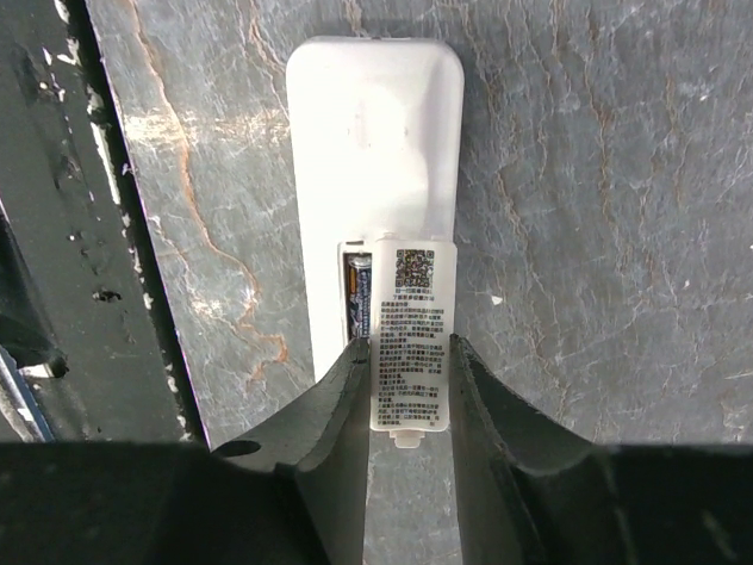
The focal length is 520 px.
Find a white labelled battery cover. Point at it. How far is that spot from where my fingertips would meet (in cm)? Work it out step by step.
Where the fingertips would meet: pixel (410, 347), depth ≈ 14.9 cm
White labelled battery cover: pixel (412, 262), depth ≈ 15.0 cm
Forward = object depth - fingertip depth = 15.0 - 14.9 = 0.1 cm
Right of the fingertips ≈ 0.1 cm
Down from the fingertips ≈ -2.4 cm
Total distance = sqrt(forward^2 + right^2 + down^2) = sqrt(0.1^2 + 0.1^2 + (-2.4)^2) = 2.4 cm
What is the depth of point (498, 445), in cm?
7.2
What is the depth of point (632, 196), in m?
0.18
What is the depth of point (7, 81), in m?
0.15
